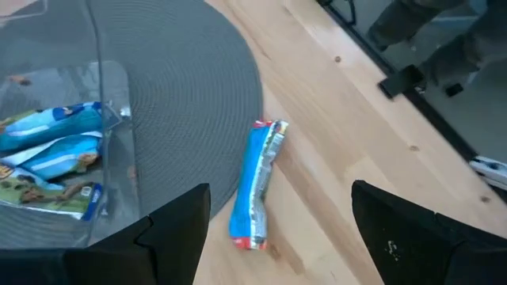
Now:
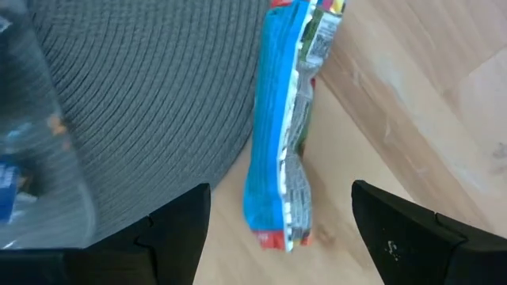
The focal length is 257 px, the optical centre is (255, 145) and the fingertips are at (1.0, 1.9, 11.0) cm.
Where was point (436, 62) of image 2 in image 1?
[332, 160]
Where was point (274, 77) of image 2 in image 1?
[251, 158]
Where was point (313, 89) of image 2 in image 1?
[271, 166]
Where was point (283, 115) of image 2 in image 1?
[254, 176]
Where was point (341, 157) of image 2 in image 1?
[285, 206]
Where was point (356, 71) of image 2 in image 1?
[293, 161]
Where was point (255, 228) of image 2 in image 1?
[235, 236]
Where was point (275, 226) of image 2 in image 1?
[246, 234]
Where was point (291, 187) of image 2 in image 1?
[256, 212]
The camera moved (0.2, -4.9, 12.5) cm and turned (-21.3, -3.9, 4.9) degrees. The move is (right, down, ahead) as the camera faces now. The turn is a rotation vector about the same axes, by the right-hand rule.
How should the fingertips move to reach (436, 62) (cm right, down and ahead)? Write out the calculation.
Match in image 1: (332, 160)
Lens distortion: small
Without the rotation = (332, 160) rotated by (21.3, 3.9, -4.9) degrees = (353, 53)
Parallax in x = 353 - 436 = -83 px
Pixels from centre = 353 - 255 = 98 px
Depth = (focal length * move right - pixels from centre * move ahead) / parallax = (257 * 0.2 - 98 * 12.5) / (-83) = (51.4 - 1225) / (-83) = -1173.6 / (-83) = 14.1 cm
Right of the camera = (x - centre x) * depth / focal length = (436 - 255) * 14.1 / 257 = 9.9 cm
Down from the camera = (y - centre y) * depth / focal length = (62 - 145) * 14.1 / 257 = -4.6 cm
Offset = (right, down, depth) - fingertips = (9.9, -4.6, 14.1) - (1.0, 1.9, 11.0) = (8.9, -6.5, 3.1) cm
Is that point where the fingertips would close? no
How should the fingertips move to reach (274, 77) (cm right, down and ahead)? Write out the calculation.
Match in image 1: (251, 158)
Lens distortion: small, but the point shifts too little to triangulate reliably
Depth by eye ≈ 12.2 cm
Right of the camera = (x - centre x) * depth / focal length = (274 - 255) * 12.2 / 257 = 0.9 cm
Down from the camera = (y - centre y) * depth / focal length = (77 - 145) * 12.2 / 257 = -3.2 cm
Offset = (right, down, depth) - fingertips = (0.9, -3.2, 12.2) - (1.0, 1.9, 11.0) = (-0.1, -5.1, 1.2) cm
Is that point where the fingertips would close? no
